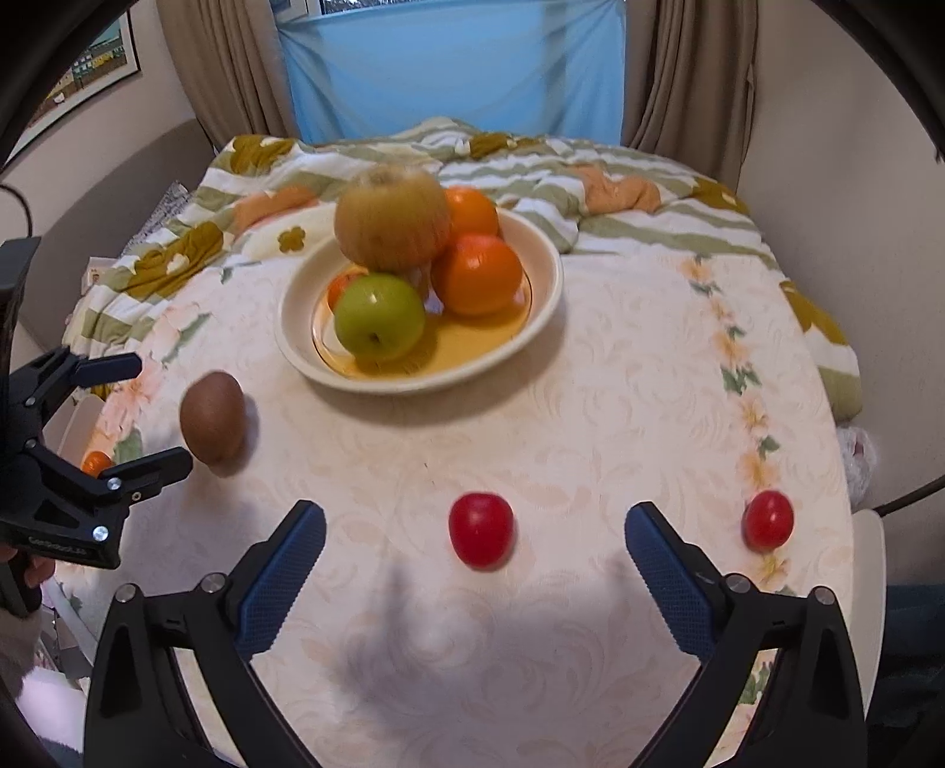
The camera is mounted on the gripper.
Input: to bring the red cherry tomato at (480, 529) to the cream bowl at (544, 260), closer to camera or farther from camera?
A) closer B) farther
Output: B
Input: Is a finger opening of 0.06 metres too small for the red cherry tomato at (480, 529)?
A) No B) Yes
Output: A
Input: How should the big yellow-brown fruit at (391, 217) be displaced, using the camera's left/right, up/down and forward/back directions, so that it sits where the red cherry tomato at (480, 529) is?
A) left by 0.046 metres, down by 0.152 metres and back by 0.019 metres B) right by 0.046 metres, up by 0.152 metres and back by 0.019 metres C) right by 0.046 metres, down by 0.152 metres and back by 0.019 metres D) left by 0.046 metres, up by 0.152 metres and back by 0.019 metres
Output: C
